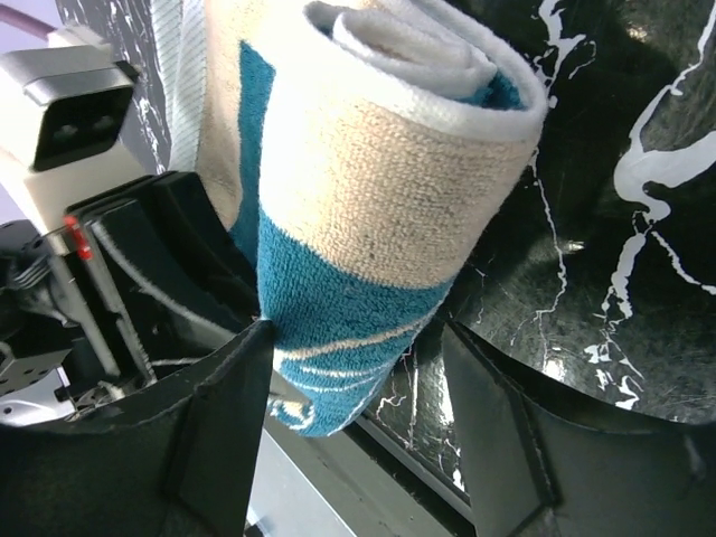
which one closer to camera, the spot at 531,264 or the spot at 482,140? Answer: the spot at 482,140
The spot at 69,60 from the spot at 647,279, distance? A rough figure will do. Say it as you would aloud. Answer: twenty-one centimetres
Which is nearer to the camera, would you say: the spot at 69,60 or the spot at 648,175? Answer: the spot at 648,175
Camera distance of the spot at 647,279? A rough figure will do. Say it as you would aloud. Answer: twelve centimetres
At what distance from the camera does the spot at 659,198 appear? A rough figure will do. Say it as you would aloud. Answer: eleven centimetres
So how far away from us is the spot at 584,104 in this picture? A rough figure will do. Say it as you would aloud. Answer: eleven centimetres
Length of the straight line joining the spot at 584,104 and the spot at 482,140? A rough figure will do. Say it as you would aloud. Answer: five centimetres
